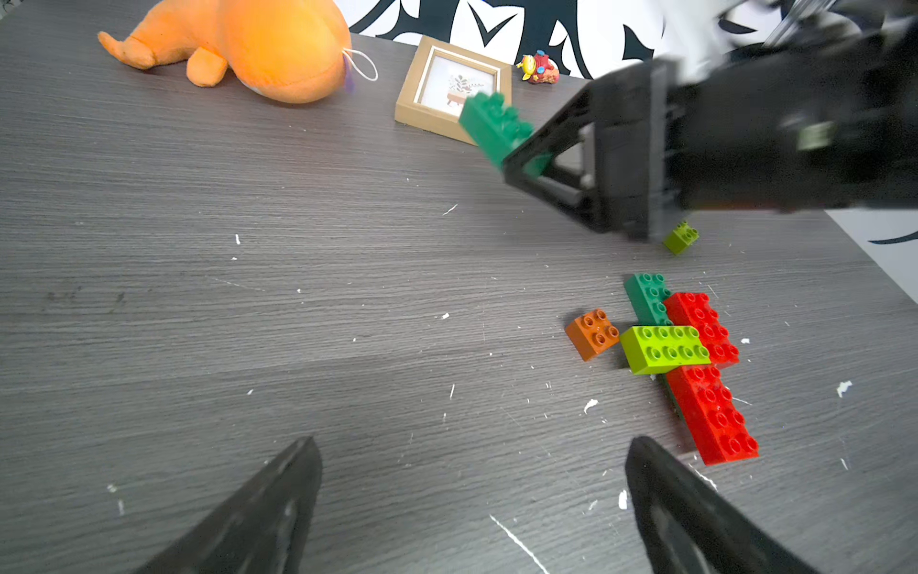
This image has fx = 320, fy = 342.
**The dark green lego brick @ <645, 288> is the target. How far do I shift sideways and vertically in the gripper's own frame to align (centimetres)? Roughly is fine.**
The sideways and vertical offset from the gripper's axis to the dark green lego brick @ <645, 288> is 18 cm to the right and 7 cm down.

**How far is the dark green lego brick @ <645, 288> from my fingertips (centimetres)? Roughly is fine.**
From the end effector fingertips to the dark green lego brick @ <645, 288> it is 29 cm.

